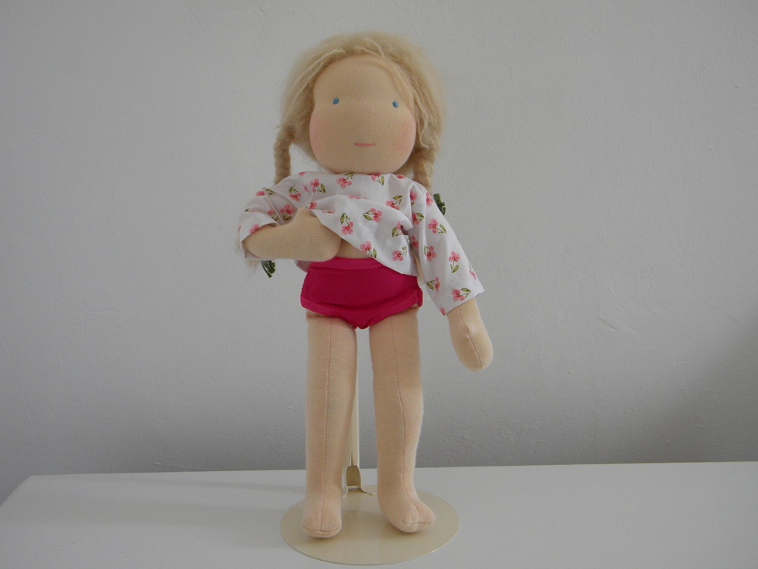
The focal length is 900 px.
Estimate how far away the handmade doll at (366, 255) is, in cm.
72.7
